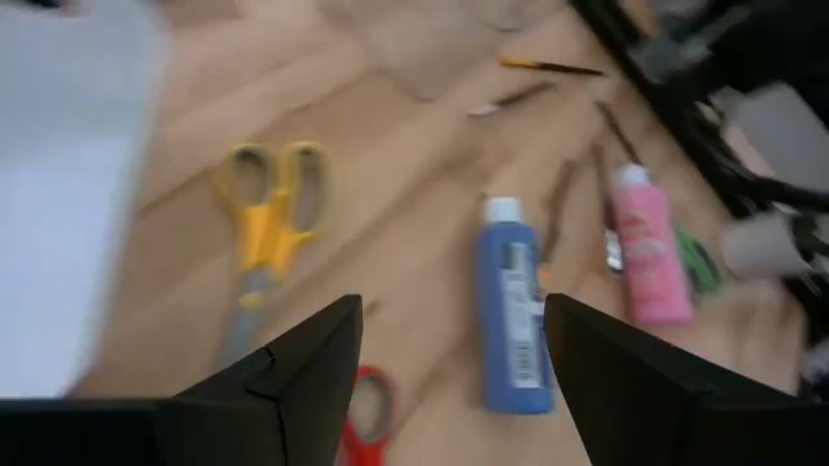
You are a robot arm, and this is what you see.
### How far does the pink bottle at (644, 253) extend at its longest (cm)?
16.6

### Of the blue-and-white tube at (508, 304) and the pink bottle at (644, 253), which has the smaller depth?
blue-and-white tube

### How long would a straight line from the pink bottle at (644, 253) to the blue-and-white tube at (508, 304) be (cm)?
18.8

